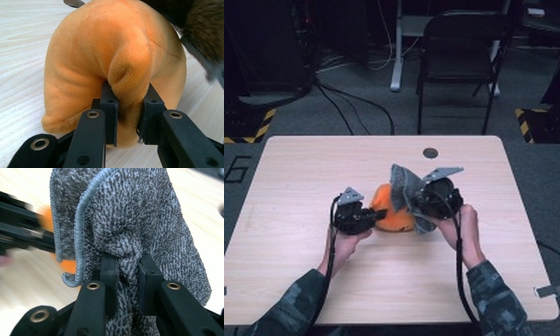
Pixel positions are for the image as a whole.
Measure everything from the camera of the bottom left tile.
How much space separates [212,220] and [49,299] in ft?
1.07

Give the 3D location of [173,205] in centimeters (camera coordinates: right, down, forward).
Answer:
(4.0, -3.1, 10.0)

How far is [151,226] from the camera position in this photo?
0.09 meters

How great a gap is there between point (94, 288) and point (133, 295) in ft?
0.09

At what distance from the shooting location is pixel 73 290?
0.23 meters

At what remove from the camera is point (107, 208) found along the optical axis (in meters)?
0.08

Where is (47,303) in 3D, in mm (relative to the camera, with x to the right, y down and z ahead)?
(-95, 75, 221)

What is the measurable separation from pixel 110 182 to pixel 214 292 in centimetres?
23.7

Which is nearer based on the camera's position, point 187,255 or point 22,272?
point 187,255

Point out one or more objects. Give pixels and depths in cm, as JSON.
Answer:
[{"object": "grey cloth", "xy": [138, 220], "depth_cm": 8.7}]

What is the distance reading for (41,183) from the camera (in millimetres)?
351

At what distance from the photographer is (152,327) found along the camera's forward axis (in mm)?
90

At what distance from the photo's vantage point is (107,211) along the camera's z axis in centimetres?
7.9

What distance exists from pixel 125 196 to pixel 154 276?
0.142 ft

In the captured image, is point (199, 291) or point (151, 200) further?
point (199, 291)

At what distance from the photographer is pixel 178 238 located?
0.11m

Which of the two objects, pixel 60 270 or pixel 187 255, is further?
pixel 60 270

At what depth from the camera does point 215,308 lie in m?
0.22
